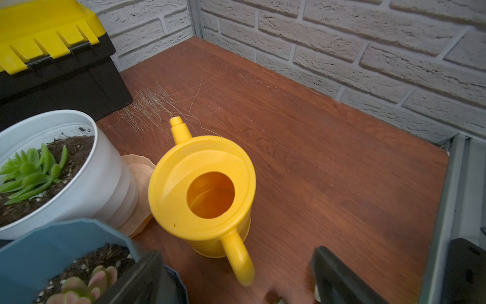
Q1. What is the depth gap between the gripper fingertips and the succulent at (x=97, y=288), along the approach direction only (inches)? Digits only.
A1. 0.6

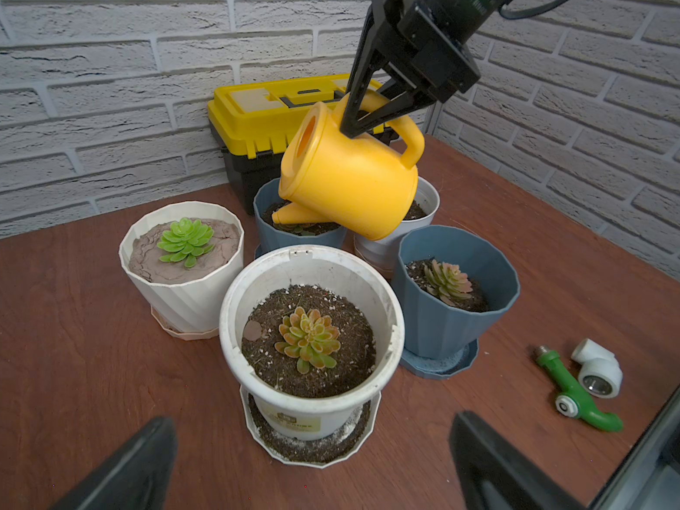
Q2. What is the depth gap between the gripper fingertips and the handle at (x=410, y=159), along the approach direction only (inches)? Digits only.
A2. 9.4

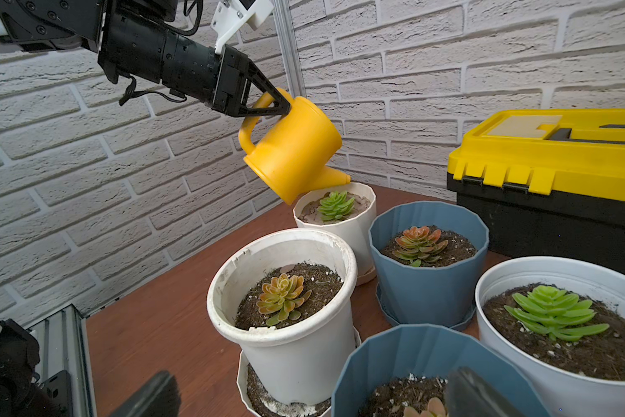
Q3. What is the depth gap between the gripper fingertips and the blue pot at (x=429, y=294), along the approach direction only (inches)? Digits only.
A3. 7.4

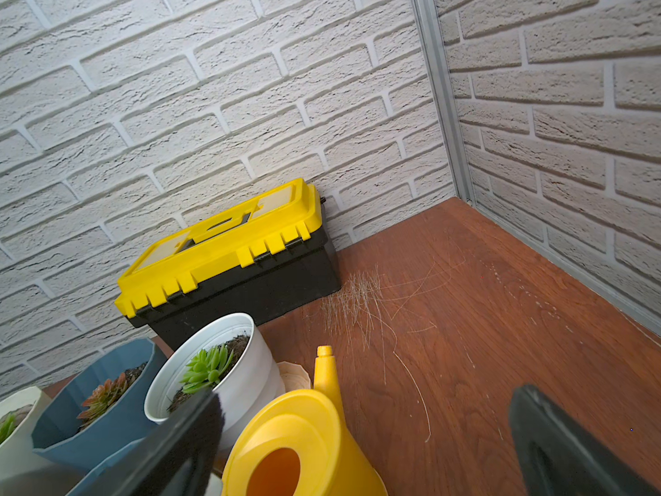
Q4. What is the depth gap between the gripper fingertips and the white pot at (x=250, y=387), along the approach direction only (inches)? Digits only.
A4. 5.9

